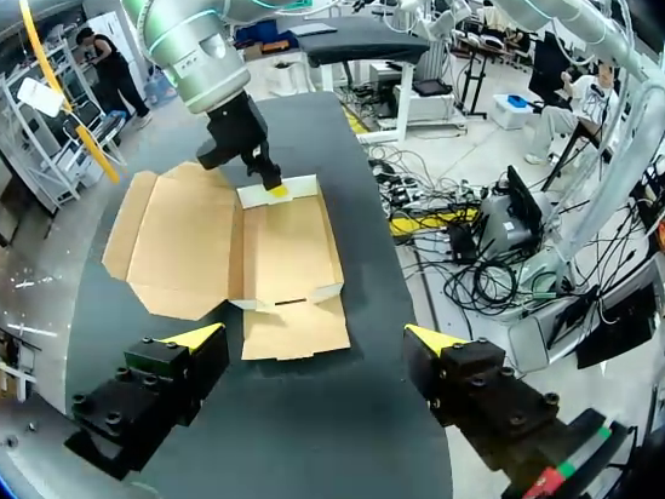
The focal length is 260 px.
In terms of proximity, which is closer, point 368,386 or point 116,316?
point 368,386

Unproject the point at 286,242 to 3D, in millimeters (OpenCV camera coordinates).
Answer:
(-71, -10, 393)

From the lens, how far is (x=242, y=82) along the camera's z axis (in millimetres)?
252

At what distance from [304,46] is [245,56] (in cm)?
307.2

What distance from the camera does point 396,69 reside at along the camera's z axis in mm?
1776

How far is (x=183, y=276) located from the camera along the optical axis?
0.277 meters

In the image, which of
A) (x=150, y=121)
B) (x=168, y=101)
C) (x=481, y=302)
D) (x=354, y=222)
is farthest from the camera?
(x=168, y=101)

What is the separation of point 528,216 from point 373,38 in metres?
1.213

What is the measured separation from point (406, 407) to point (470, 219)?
1186mm

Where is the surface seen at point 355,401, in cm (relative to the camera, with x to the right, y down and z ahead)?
(3.1, 18.7, 27.4)

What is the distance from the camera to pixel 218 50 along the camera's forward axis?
207mm

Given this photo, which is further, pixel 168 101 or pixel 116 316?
pixel 168 101

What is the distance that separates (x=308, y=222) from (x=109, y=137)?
1639mm

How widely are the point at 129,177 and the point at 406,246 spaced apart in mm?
1158

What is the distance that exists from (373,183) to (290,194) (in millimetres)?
152

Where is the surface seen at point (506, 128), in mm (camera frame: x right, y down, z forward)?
(1681, -1104, 1812)

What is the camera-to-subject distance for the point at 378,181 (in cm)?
144.4

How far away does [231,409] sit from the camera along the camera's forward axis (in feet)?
0.884

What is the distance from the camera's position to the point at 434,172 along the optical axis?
1520mm

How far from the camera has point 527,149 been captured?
5.508ft

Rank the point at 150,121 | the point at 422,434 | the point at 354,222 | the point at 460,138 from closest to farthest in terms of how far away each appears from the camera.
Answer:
the point at 422,434 → the point at 354,222 → the point at 460,138 → the point at 150,121

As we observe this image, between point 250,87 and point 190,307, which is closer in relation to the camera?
point 190,307

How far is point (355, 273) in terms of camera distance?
14.33 inches
